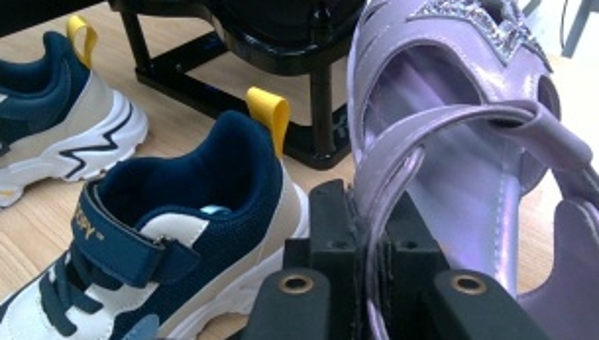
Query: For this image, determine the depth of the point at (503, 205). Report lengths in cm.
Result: 12.8
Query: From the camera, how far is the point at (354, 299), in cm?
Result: 7.8
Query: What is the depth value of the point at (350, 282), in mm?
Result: 77
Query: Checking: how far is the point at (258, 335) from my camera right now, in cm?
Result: 5.9
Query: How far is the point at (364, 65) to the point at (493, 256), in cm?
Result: 7.1
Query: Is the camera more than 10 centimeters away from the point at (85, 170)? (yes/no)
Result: Yes.
